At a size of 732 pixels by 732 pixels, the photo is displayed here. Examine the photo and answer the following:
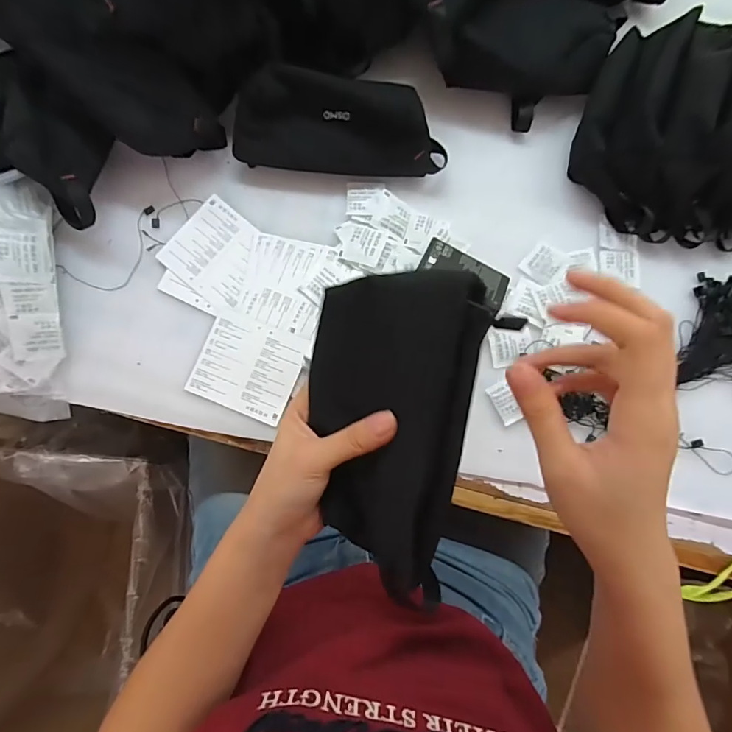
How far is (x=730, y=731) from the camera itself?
853mm

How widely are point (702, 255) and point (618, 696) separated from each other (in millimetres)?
424

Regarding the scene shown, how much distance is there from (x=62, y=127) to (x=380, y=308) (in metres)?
0.39

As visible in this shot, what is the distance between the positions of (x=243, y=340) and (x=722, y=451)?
1.558 ft

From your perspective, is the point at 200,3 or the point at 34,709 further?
the point at 34,709

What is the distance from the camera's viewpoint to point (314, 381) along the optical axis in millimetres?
273

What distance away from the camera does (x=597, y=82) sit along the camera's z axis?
45.7 centimetres

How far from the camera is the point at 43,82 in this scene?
41.2cm

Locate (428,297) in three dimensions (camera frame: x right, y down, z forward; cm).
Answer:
(3.1, -3.4, 22.1)

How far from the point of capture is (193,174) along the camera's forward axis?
0.48 metres

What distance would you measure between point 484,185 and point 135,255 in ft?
1.23

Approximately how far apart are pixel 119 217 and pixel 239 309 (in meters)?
0.17

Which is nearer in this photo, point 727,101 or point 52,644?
point 727,101

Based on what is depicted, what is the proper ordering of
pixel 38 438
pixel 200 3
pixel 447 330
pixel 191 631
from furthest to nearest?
pixel 38 438 > pixel 200 3 > pixel 191 631 > pixel 447 330

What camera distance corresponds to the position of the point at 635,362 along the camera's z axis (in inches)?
7.90

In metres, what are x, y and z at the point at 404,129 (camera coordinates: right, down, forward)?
(0.039, -0.237, 0.454)

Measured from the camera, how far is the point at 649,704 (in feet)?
0.77

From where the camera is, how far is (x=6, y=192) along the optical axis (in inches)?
17.28

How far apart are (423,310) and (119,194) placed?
16.30 inches

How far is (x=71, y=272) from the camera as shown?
463 mm

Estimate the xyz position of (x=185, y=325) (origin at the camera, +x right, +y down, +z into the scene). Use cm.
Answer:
(-18.1, -4.0, 44.8)

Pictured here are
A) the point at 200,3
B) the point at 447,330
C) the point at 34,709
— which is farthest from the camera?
the point at 34,709

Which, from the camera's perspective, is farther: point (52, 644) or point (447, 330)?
point (52, 644)
